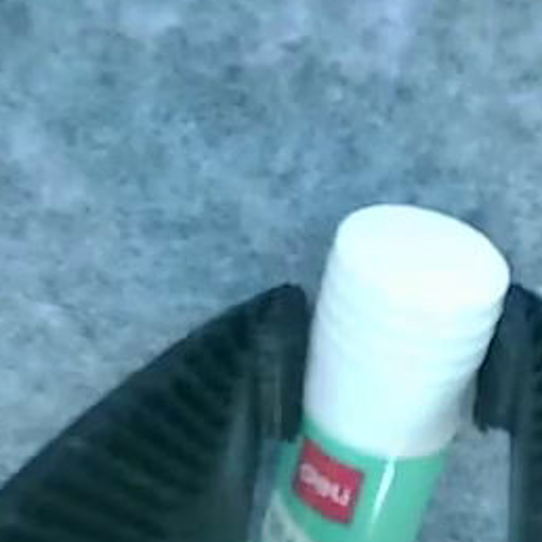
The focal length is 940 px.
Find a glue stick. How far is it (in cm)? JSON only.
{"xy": [412, 282], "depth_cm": 10.9}
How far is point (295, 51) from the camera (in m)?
0.123
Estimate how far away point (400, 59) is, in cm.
12.3
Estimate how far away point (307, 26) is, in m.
0.122
